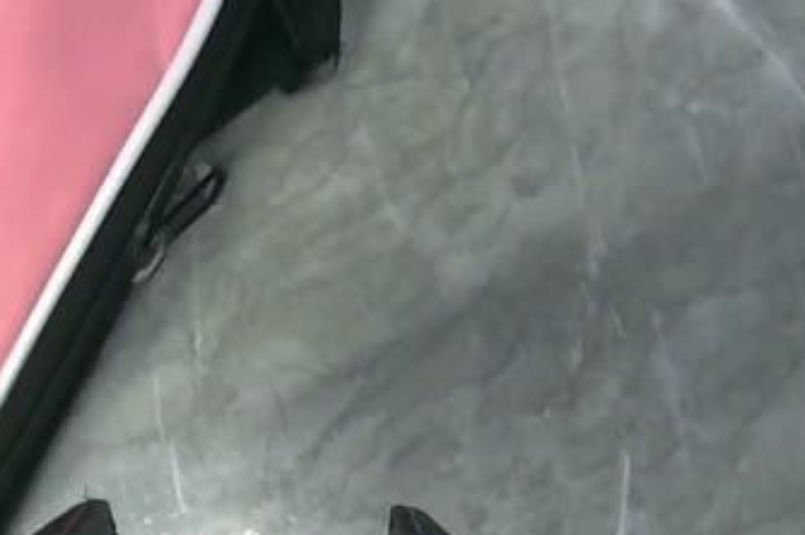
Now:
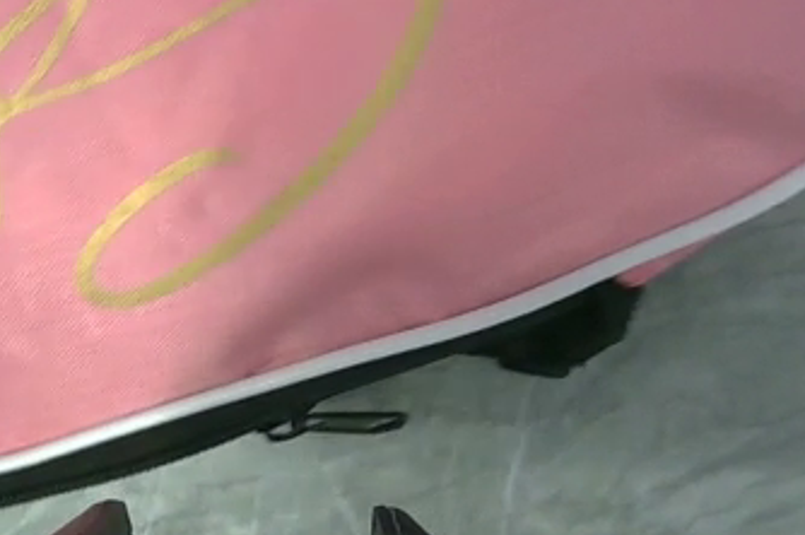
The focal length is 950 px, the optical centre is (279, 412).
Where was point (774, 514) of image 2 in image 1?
[411, 447]
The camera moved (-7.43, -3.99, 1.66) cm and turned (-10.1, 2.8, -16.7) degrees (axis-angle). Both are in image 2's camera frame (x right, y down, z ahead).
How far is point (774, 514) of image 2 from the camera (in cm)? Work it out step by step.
Match in image 1: (411, 447)
Lens distortion: small
With the camera's turn undone = (411, 447) rotated by (10.1, -2.8, 16.7) degrees = (374, 311)
Shift in x = 374 − 774 = -400 px
Pixels from centre = 374 − 279 = 95 px
Depth = (focal length × move right − pixels from centre × move ahead) / shift = (950 × (-7.43) − 95 × 1.66) / (-400) = (-7058.5 − 157.7) / (-400) = -7216.2 / (-400) = 18.0 cm
